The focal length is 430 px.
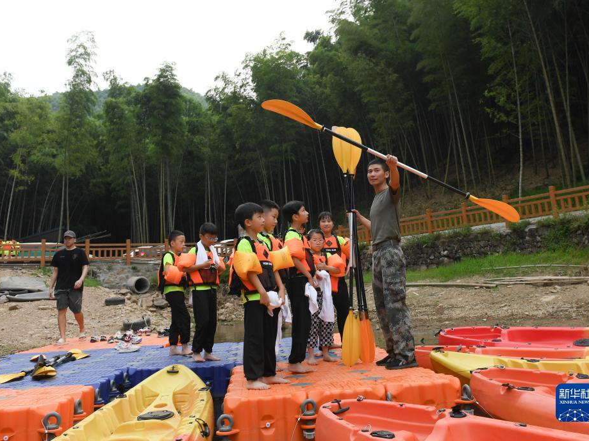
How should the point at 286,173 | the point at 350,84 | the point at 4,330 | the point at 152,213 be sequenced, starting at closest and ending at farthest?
the point at 4,330 < the point at 350,84 < the point at 286,173 < the point at 152,213

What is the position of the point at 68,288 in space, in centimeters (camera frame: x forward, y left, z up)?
(559, 299, -91)

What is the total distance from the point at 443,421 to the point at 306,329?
153cm

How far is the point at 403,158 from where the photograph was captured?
17.5 meters

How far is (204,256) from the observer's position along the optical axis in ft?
13.4

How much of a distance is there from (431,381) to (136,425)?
5.82ft

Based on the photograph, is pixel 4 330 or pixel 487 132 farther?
pixel 487 132

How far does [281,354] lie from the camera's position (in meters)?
4.37

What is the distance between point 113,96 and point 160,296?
40.7 feet

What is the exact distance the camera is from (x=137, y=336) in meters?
6.33

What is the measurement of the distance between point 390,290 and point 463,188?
14229 millimetres

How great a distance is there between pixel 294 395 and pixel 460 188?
15.2 m

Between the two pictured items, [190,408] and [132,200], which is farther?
[132,200]

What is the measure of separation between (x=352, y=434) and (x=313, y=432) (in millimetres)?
486

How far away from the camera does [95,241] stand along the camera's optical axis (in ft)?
91.5

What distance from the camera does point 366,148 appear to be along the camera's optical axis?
3575 millimetres

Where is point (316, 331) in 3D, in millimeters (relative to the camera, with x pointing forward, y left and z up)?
(3980, -202, -1040)

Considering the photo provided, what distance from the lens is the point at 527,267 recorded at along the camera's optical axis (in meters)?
9.48

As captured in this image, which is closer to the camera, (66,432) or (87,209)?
(66,432)

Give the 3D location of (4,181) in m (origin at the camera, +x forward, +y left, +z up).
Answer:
(21.26, 14.71, 1.98)

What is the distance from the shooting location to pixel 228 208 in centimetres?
2579

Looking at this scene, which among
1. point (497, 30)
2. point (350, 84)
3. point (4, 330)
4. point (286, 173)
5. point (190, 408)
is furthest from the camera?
point (286, 173)

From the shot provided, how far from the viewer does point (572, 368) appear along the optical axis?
2973mm
